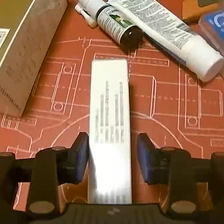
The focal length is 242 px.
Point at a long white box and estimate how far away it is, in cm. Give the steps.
Location: (109, 119)
Opposite edges: (89, 131), (130, 131)
Size in pixels = 130 - 89 = 41 px
True size ≈ 2.6 cm
Depth = focal length * true size / size in pixels = 242 * 2.6 / 41 = 15.3 cm
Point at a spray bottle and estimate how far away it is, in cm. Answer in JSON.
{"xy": [109, 19], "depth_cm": 21.7}
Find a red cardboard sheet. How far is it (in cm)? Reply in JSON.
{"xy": [184, 133], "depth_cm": 18.7}
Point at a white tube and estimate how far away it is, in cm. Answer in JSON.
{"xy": [171, 35], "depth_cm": 20.8}
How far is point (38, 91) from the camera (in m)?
0.21
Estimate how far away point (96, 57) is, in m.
0.23
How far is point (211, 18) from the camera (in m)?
0.20
